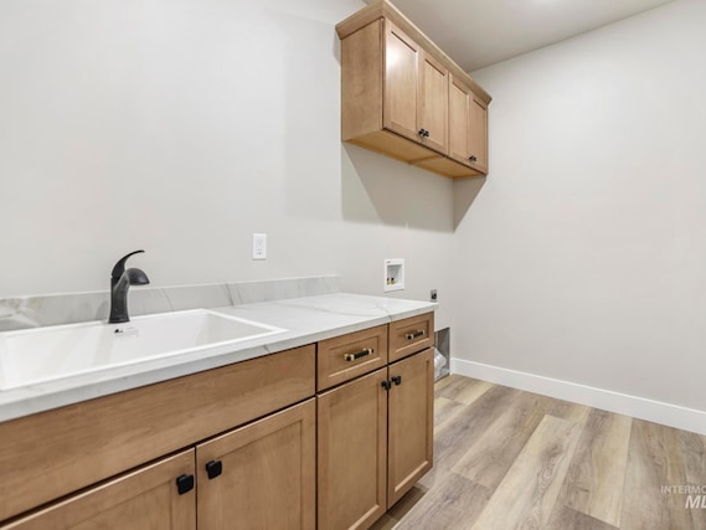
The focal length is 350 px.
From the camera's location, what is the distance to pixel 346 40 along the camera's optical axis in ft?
6.24

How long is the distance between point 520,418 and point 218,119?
7.84 feet

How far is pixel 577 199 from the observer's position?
2.42 metres

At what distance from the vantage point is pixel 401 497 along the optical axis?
142cm

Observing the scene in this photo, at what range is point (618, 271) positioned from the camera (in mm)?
2289

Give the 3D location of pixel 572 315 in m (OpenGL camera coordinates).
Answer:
(1.56, -0.36, -2.47)

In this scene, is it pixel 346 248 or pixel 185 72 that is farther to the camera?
pixel 346 248

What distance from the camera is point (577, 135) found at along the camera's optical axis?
2.41m

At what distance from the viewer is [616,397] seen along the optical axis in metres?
2.31

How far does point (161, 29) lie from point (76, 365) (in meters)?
1.19

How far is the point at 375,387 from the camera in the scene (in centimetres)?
124

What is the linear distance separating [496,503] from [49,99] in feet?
7.20

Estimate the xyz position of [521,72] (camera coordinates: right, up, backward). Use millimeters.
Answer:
(1282, 1459, -2637)

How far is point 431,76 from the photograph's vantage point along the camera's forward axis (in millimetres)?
2107

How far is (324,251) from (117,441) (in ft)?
4.31

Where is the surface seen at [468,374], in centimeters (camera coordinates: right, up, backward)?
(98, -93, -295)

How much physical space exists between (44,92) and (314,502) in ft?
4.82

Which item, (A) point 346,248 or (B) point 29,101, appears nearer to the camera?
(B) point 29,101

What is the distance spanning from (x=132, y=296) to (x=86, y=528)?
737mm

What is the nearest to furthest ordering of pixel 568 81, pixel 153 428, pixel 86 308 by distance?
1. pixel 153 428
2. pixel 86 308
3. pixel 568 81

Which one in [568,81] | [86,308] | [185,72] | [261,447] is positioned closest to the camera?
[261,447]

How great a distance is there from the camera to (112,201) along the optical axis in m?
1.18

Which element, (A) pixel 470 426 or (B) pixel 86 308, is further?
(A) pixel 470 426
